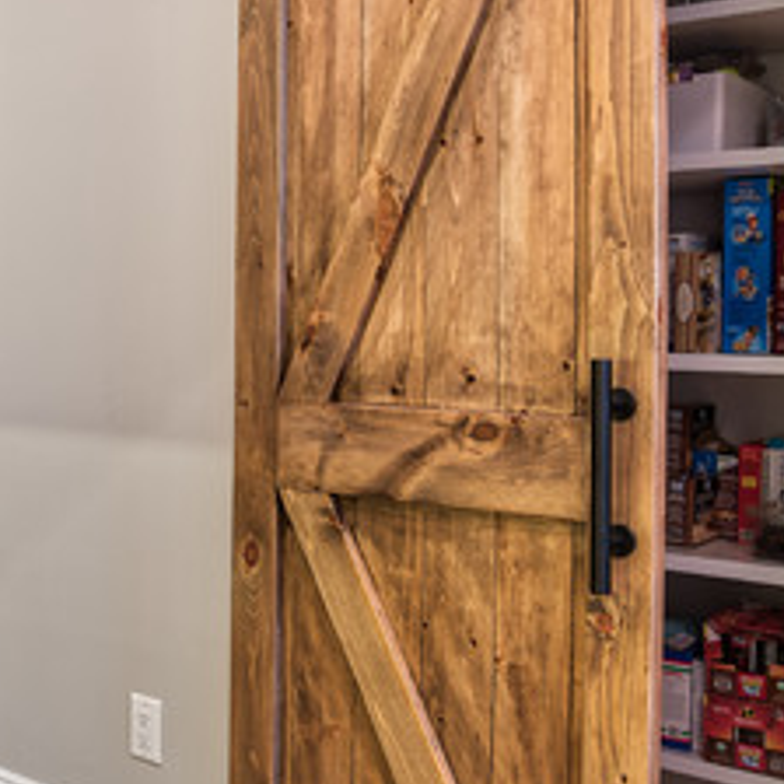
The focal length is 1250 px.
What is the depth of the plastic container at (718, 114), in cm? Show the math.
Edges: (668, 113), (767, 113)
Actual span ~ 19.8 cm
Span in the image = 767 - 668 = 99 px
Depth = focal length * actual span / span in the image = 1250 * 19.8 / 99 = 250.0 cm
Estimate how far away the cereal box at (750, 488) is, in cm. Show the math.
Edges: (751, 442), (748, 548)
Actual span ~ 22.1 cm
Span in the image = sqrt((751 - 748)**2 + (548 - 442)**2) = 106 px
Depth = focal length * actual span / span in the image = 1250 * 22.1 / 106 = 260.6 cm
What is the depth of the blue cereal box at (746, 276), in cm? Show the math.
Edges: (749, 178), (746, 355)
Actual span ~ 35.6 cm
Span in the image = sqrt((749 - 746)**2 + (355 - 178)**2) = 177 px
Depth = focal length * actual span / span in the image = 1250 * 35.6 / 177 = 251.4 cm
